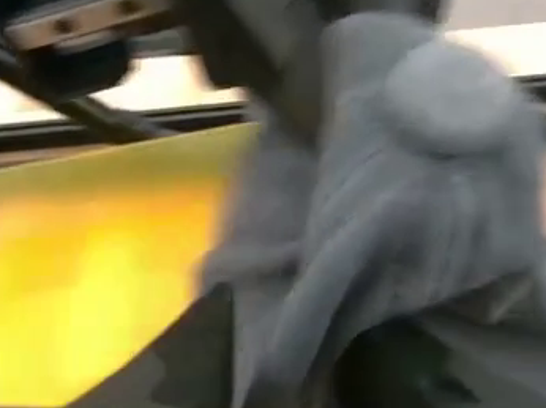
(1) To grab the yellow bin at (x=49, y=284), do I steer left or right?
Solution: Left
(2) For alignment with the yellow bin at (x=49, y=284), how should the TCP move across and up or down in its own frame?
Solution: 15.1 cm left and 12.2 cm down
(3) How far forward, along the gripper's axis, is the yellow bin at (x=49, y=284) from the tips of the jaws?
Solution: About 26.2 cm
